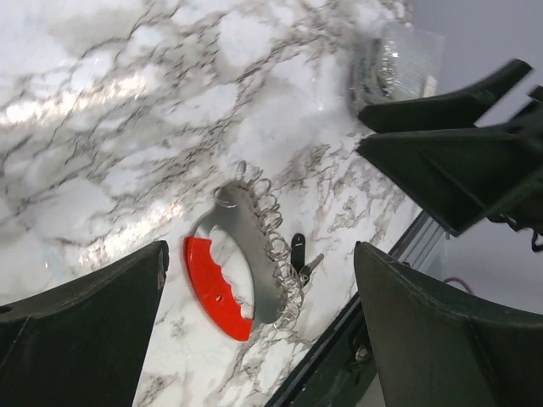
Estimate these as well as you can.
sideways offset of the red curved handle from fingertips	42 millimetres to the left
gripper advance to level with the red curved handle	40 millimetres
